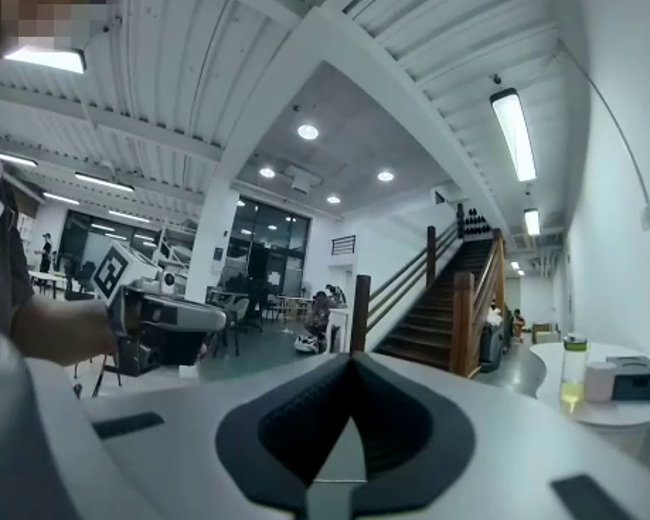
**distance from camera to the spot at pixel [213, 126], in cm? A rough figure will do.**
The spot at pixel [213, 126] sits about 212 centimetres away.

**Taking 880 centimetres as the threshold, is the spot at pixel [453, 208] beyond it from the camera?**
No

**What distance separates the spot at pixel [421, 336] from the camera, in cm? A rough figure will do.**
The depth is 288 centimetres.

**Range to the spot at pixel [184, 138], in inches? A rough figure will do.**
Around 89 inches.

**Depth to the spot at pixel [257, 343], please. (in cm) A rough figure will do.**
That's 364 centimetres.

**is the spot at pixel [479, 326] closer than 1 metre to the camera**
No

